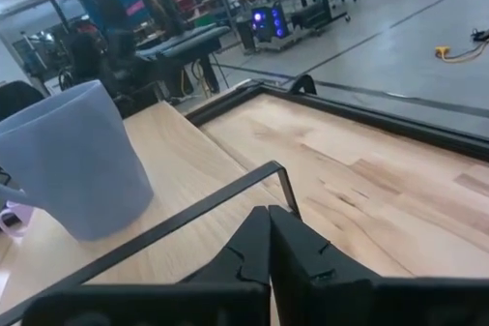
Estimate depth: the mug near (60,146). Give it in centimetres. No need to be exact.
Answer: 19 cm, roughly.
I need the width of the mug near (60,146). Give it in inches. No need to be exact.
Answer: roughly 4 in
